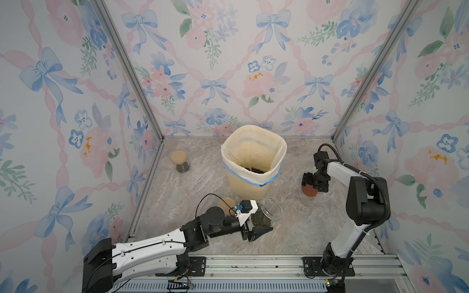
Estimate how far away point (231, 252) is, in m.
0.80
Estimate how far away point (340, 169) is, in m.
0.65
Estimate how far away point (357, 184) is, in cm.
52.5
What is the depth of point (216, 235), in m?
0.58
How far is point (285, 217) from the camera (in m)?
0.89
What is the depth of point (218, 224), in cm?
51.1
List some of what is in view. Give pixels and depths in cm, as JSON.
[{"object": "translucent bin liner blue band", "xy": [254, 157], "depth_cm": 99.7}, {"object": "aluminium mounting rail", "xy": [269, 271], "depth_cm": 74.9}]
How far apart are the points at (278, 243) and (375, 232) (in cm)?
50.0
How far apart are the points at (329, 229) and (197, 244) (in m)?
0.65
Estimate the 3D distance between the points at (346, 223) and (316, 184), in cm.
28.9
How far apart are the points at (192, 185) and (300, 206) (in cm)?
58.1
